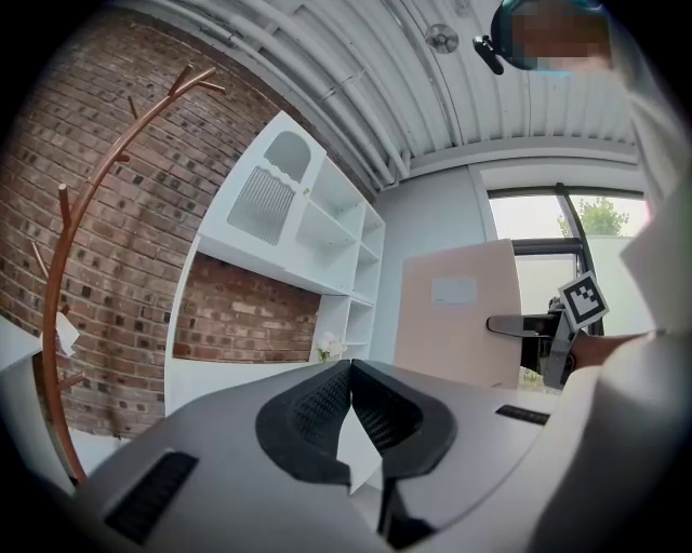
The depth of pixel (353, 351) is 41.1 inches.
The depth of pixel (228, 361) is 24.3 inches.
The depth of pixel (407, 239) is 56.3 inches.
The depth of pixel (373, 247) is 47.0 inches.
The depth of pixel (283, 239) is 21.4 inches.
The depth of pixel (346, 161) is 54.5 inches.
